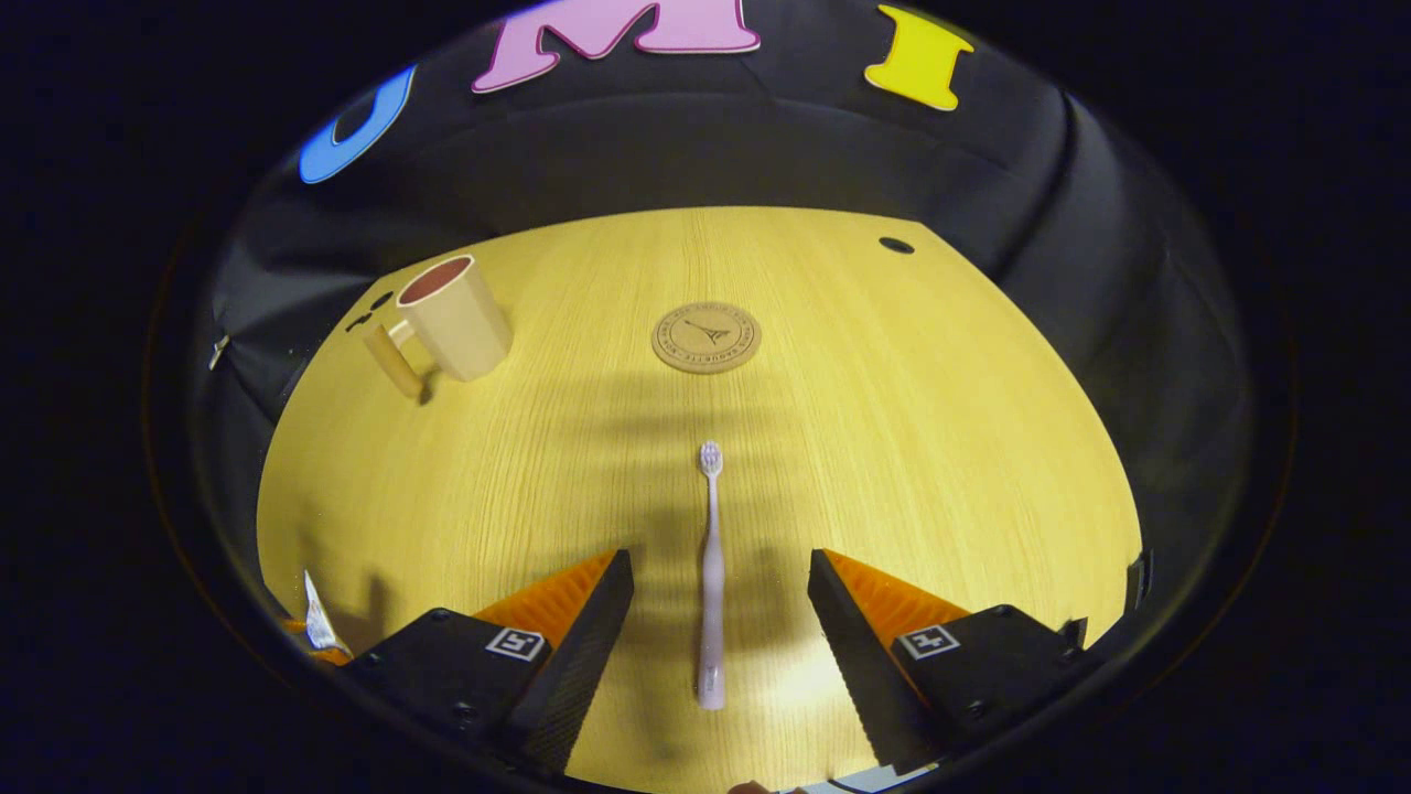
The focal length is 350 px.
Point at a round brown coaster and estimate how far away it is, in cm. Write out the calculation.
Position in the image: (708, 332)
Opposite edges: (653, 338), (758, 338)
Span in the image = 758 − 653 = 105 px
True span ≈ 9.2 cm
Depth = focal length × true span / span in the image = 350 × 9.2 / 105 = 30.7 cm
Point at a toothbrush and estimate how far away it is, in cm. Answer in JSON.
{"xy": [712, 564], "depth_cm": 17.9}
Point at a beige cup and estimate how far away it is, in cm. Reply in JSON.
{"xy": [453, 318], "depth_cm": 22.5}
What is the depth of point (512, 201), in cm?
40.3
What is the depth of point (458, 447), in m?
0.23
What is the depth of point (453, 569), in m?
0.17
